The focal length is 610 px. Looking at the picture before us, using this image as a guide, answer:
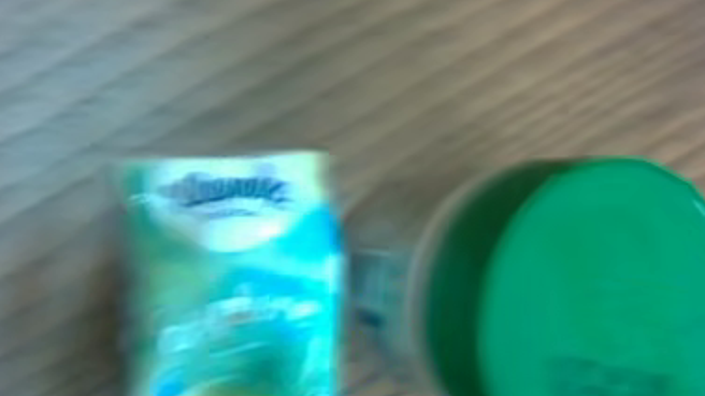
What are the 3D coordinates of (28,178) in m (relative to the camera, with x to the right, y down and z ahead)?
(-0.086, -0.005, 0.158)

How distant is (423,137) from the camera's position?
0.202 metres

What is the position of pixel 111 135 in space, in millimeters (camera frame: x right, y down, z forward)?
(-67, -17, 166)

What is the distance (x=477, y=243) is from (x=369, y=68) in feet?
0.307

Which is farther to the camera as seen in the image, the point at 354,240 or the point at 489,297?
the point at 354,240

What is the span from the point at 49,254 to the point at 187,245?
47 millimetres

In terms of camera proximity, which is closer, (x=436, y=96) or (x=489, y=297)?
(x=489, y=297)

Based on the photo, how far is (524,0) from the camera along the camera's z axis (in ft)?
0.716

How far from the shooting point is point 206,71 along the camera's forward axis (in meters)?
0.177

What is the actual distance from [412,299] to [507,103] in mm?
104

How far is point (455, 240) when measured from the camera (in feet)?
0.409

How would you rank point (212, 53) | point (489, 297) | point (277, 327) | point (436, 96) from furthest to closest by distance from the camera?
point (436, 96) > point (212, 53) > point (277, 327) > point (489, 297)

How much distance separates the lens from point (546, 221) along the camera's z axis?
11.8cm

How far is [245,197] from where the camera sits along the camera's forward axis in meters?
0.145

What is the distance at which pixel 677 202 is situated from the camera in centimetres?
12.8

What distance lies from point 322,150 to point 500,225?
3.28 inches

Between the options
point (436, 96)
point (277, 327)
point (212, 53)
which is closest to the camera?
point (277, 327)

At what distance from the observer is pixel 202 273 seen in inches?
5.54

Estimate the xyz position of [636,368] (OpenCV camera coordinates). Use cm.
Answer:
(5.8, 3.5, 12.4)

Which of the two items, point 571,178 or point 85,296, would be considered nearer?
point 571,178

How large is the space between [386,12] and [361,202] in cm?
6.1

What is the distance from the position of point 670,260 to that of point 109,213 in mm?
139

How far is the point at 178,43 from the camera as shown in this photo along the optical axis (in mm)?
174
